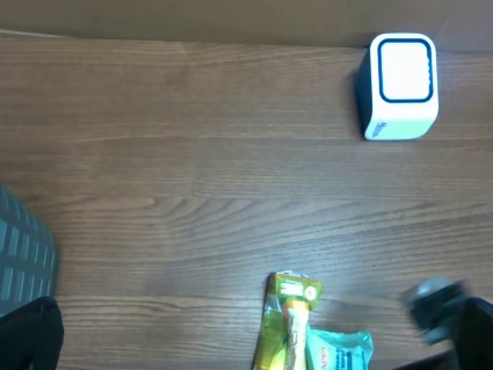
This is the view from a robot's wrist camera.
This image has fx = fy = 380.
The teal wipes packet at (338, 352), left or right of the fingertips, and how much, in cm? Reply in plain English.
9.1 cm right, more or less.
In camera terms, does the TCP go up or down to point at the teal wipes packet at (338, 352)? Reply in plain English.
Down in the wrist-cam view.
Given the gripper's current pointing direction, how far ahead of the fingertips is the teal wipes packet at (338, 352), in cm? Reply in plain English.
About 21.7 cm.
